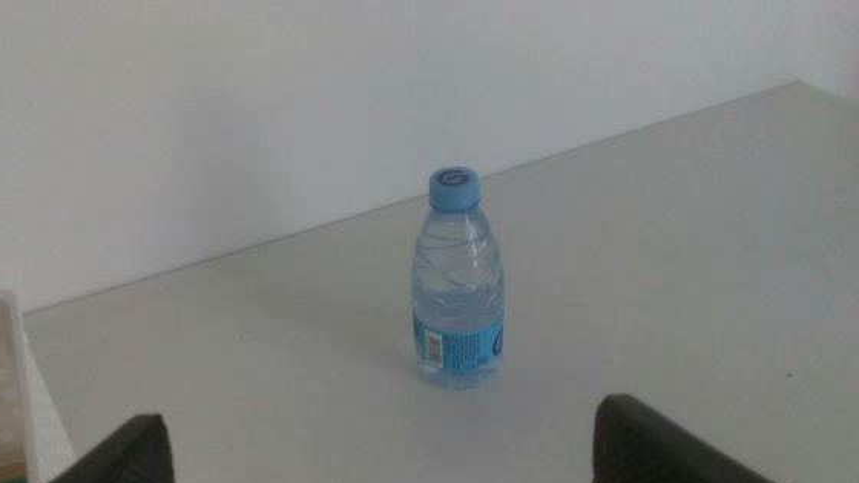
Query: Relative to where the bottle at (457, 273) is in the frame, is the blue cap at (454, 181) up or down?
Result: up
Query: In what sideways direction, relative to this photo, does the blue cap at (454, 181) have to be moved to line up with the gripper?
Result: left
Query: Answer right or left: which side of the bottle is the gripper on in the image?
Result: left
